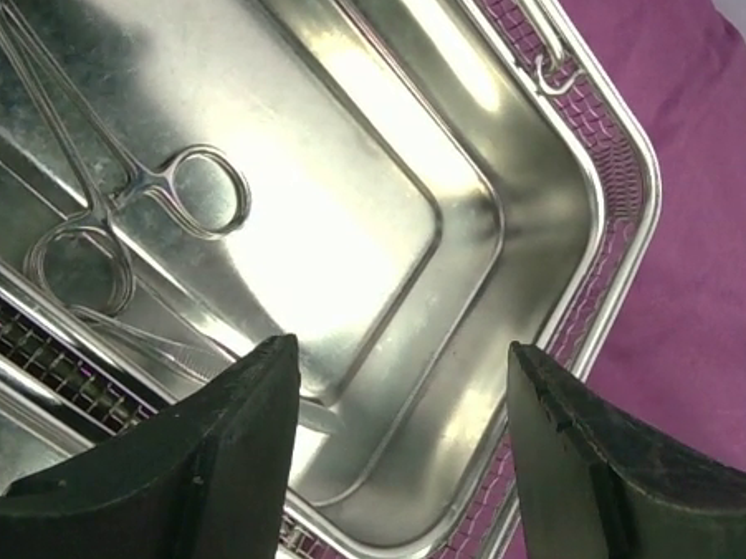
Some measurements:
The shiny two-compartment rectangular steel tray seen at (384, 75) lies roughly 14 centimetres from the fingertips.
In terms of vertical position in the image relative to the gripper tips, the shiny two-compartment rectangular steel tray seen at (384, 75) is further up.
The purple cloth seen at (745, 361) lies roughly 33 centimetres from the fingertips.
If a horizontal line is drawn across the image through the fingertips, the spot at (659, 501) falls below it.
